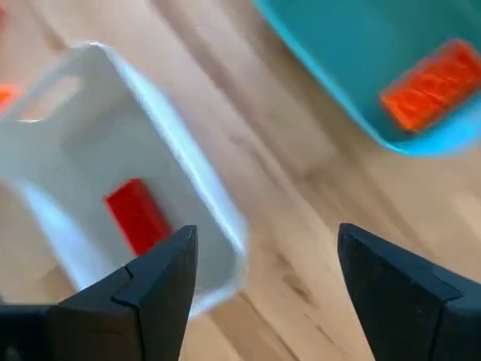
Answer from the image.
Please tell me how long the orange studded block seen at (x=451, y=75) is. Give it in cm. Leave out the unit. 7.4
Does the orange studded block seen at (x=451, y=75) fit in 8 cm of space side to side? yes
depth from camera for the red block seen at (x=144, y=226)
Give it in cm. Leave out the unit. 28.3
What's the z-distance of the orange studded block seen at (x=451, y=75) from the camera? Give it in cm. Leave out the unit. 24.3
